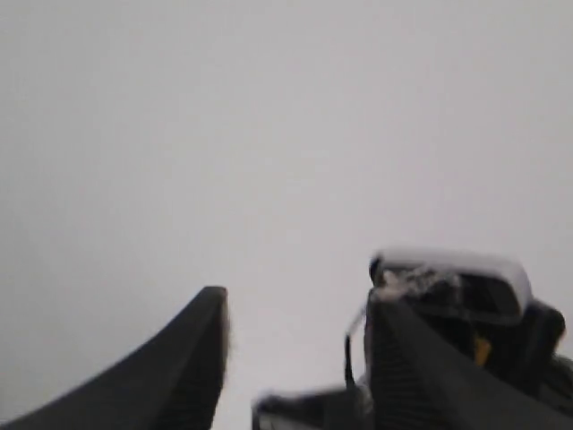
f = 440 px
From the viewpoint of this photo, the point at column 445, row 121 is 45.7 cm away.
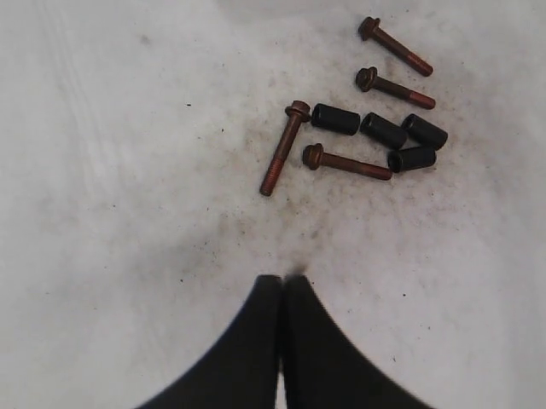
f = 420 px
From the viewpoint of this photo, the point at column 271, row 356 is 7.7 cm away.
